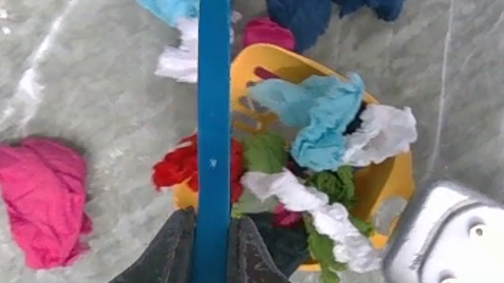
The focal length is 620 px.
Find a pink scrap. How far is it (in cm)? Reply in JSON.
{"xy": [35, 168], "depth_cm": 32.4}
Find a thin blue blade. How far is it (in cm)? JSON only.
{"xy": [211, 244], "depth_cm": 11.4}
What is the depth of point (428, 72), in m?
0.398
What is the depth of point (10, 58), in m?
0.334
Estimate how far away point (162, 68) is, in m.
0.329
